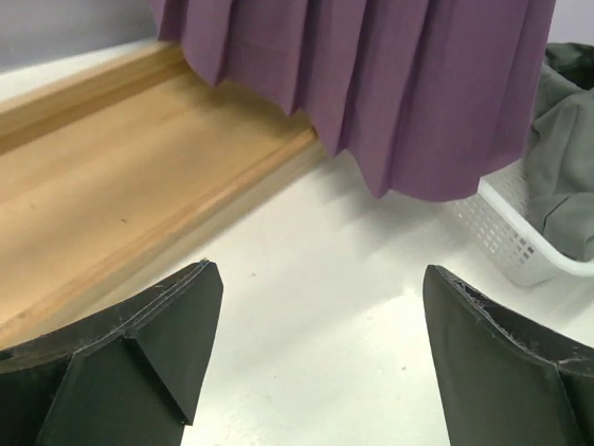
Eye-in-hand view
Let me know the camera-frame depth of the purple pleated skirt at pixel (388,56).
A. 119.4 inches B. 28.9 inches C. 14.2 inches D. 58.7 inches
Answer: C. 14.2 inches
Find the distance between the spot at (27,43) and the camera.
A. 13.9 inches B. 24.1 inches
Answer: B. 24.1 inches
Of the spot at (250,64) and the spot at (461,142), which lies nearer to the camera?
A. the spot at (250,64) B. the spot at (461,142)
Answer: B. the spot at (461,142)
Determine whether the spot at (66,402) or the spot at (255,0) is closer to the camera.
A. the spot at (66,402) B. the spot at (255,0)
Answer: A. the spot at (66,402)
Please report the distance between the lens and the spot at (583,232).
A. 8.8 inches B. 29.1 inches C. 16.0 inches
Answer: C. 16.0 inches
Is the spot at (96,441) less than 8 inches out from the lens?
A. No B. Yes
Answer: B. Yes
